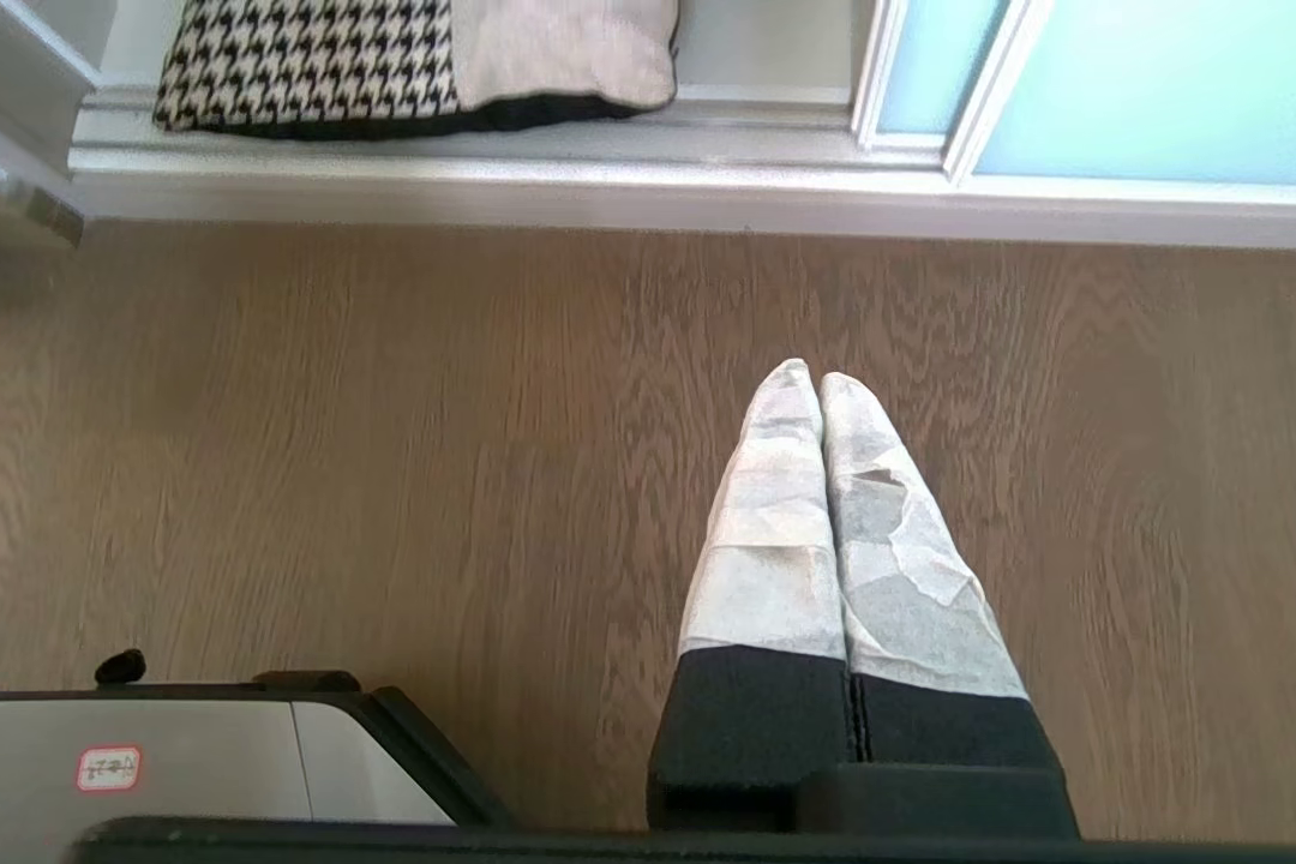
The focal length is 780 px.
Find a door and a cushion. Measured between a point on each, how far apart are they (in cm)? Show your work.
Door: at (1231, 83), depth ≈ 56.5 cm
Cushion: at (427, 60), depth ≈ 60.3 cm
Gap across the image ≈ 60.8 cm
Depth gap = 60.3 − 56.5 = 3.8 cm
Total distance = √(gap across the image² + depth gap²) = √(60.8² + 3.8²) = 60.9 cm
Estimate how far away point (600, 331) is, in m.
0.741
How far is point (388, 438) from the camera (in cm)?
71.2
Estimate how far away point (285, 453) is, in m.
0.708
